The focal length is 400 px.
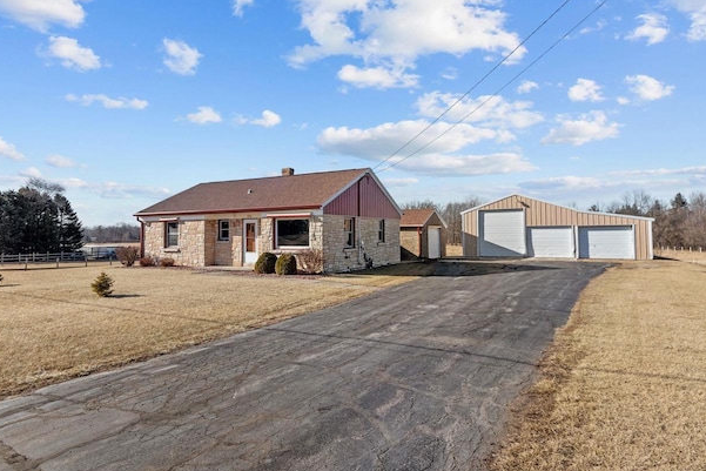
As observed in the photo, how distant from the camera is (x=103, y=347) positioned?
645 centimetres

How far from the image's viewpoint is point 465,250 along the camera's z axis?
1183 inches

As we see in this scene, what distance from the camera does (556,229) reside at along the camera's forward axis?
27.4 meters

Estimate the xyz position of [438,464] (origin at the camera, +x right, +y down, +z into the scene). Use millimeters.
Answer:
(664, 1772, 3095)

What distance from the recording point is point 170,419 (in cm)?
394

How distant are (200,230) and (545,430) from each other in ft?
65.7

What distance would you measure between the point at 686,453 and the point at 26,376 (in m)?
7.05

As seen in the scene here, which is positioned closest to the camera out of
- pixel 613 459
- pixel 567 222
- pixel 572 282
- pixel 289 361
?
pixel 613 459

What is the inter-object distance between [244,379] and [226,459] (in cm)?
185

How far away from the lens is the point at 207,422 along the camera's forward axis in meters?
3.87

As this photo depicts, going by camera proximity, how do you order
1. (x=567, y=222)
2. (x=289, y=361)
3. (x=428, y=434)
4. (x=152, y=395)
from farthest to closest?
(x=567, y=222) → (x=289, y=361) → (x=152, y=395) → (x=428, y=434)

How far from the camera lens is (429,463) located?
3108 mm

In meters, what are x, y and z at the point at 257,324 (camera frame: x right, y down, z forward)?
(-1.88, 1.78, 8.05)

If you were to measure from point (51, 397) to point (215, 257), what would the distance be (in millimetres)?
16877

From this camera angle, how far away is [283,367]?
547 centimetres

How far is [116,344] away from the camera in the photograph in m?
6.57

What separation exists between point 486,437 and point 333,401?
161cm

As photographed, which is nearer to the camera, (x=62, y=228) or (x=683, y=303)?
(x=683, y=303)

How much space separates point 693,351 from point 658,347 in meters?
0.41

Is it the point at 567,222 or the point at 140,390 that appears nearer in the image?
the point at 140,390

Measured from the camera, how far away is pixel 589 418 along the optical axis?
12.2 ft

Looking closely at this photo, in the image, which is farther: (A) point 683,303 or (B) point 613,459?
(A) point 683,303

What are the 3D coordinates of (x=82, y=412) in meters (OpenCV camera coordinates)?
(-2.74, 1.80, 4.14)
